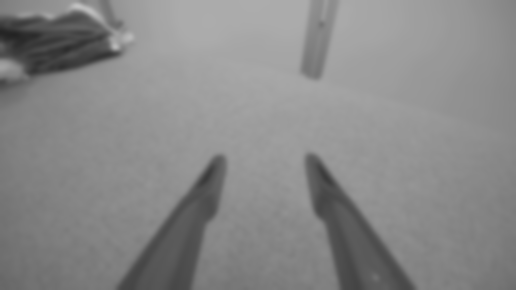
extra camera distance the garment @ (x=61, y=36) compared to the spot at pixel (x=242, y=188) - 17.1cm.
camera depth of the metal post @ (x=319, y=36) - 58.4cm.
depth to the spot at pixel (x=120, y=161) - 17.5cm.
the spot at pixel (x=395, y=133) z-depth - 21.2cm.
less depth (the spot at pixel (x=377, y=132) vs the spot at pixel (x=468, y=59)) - The spot at pixel (x=377, y=132).
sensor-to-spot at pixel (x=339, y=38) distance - 55.9cm.
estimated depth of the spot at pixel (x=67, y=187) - 15.7cm.
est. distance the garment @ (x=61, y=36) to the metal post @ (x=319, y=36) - 59.6cm.
